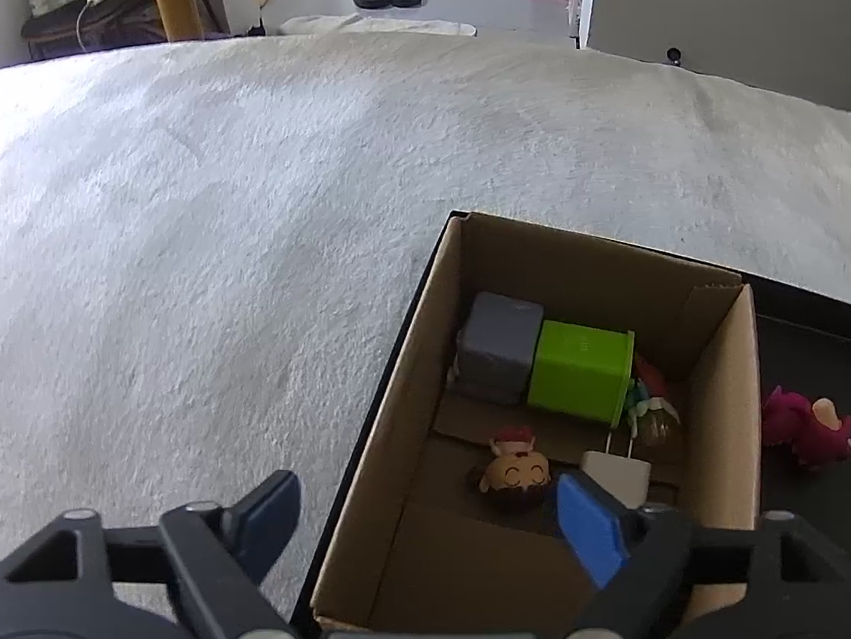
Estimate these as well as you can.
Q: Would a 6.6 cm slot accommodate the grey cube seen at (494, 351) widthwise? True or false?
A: true
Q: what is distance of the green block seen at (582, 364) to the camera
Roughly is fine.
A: 26 cm.
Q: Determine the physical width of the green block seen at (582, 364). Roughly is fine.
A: 5 cm, roughly.
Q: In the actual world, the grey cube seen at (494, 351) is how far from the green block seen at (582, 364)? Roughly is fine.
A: My estimate is 4 cm.
